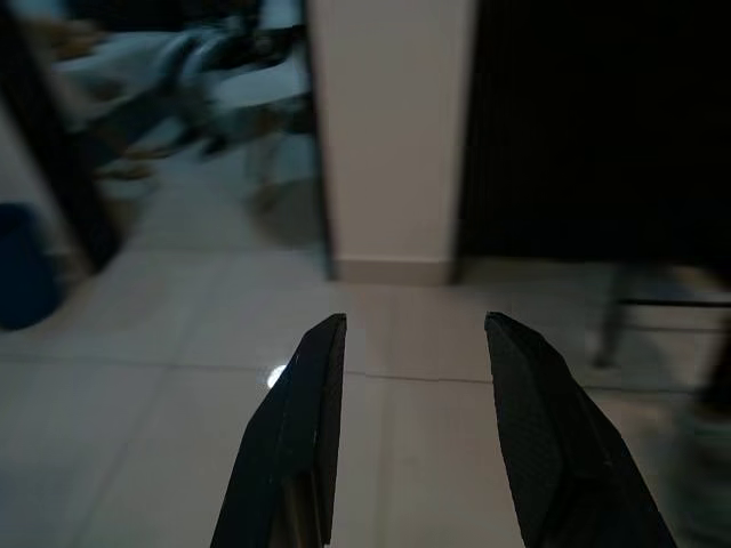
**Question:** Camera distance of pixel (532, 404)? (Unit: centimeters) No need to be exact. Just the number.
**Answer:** 8

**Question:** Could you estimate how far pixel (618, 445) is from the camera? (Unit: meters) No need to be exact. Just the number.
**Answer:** 0.07

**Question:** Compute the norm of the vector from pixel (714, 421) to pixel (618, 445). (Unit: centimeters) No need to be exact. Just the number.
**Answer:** 111

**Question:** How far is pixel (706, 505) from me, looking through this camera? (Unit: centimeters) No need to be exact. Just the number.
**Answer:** 82

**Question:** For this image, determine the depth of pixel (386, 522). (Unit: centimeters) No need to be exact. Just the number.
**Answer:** 84

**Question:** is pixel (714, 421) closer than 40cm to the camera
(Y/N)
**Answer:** N

